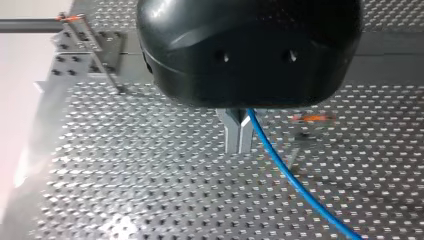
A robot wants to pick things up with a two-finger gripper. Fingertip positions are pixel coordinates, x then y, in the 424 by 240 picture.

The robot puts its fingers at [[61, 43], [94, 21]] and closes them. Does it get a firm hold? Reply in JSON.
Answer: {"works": true}

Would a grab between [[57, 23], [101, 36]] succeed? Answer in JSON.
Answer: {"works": true}

